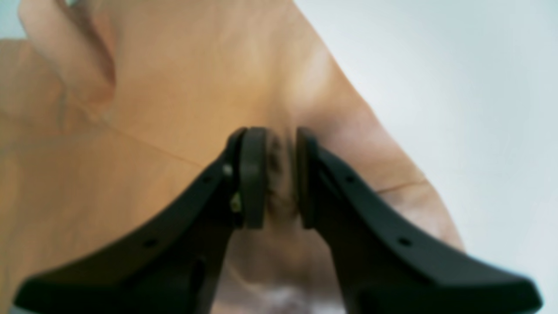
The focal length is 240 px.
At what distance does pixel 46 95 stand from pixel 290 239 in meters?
0.151

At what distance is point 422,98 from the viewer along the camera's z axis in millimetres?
118

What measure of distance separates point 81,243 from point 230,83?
0.348ft

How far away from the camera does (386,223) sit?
6.1 cm

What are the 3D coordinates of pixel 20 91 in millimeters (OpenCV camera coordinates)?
(-150, -38, 135)

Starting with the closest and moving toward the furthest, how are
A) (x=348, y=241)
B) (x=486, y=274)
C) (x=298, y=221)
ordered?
(x=486, y=274), (x=348, y=241), (x=298, y=221)

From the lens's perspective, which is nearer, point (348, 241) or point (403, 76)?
point (348, 241)

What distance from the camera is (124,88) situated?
125mm

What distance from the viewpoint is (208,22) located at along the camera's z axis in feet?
0.456

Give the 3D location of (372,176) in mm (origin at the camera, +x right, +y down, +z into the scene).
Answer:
(41, 9, 107)

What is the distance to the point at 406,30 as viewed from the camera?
124mm

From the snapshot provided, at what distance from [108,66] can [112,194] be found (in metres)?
0.071

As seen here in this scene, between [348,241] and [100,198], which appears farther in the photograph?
[100,198]

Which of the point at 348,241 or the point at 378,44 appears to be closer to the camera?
the point at 348,241

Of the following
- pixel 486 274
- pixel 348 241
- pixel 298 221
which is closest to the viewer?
pixel 486 274

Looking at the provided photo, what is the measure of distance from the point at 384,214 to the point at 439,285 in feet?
0.076

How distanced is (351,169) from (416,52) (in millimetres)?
83

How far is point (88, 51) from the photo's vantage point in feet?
0.417

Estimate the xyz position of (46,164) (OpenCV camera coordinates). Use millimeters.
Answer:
(-121, 4, 123)

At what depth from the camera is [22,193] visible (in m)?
0.122

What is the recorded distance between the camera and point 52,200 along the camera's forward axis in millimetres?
119

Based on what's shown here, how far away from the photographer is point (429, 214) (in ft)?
0.355

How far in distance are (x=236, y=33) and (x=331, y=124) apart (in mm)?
78
